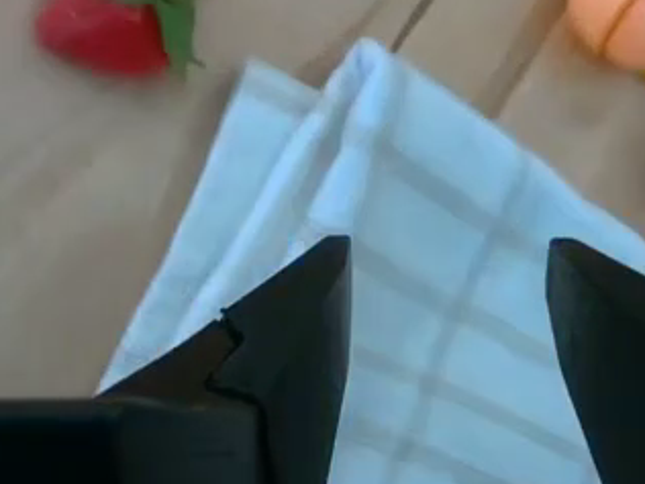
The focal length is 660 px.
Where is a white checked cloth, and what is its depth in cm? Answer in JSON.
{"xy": [366, 160], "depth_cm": 16.5}
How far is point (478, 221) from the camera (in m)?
0.187
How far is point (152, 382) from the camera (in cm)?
6.1
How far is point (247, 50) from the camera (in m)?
0.197
